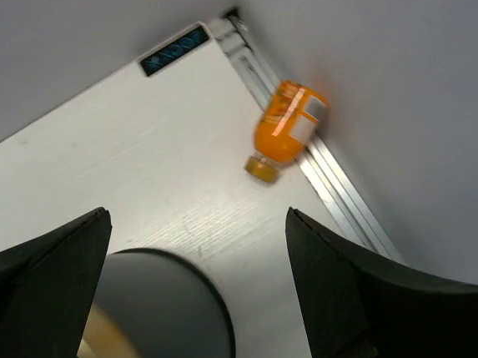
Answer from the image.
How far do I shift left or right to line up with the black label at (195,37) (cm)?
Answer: left: 1.9 centimeters
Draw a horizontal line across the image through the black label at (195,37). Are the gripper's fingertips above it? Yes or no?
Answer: no
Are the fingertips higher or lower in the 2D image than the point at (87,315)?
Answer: higher
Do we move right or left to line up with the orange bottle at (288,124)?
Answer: right
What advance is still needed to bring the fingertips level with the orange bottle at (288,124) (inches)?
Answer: around 7.9 inches
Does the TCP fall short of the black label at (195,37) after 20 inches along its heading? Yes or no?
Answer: no
